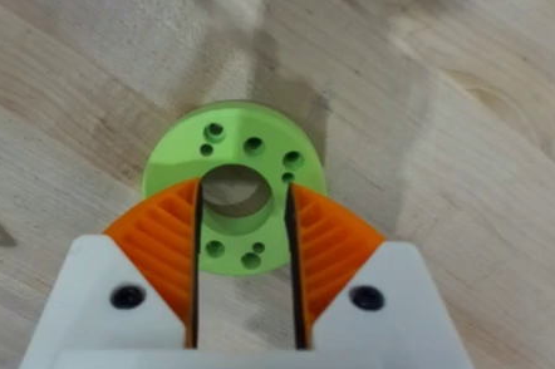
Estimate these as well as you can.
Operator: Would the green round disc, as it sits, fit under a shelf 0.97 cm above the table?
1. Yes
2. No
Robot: 2
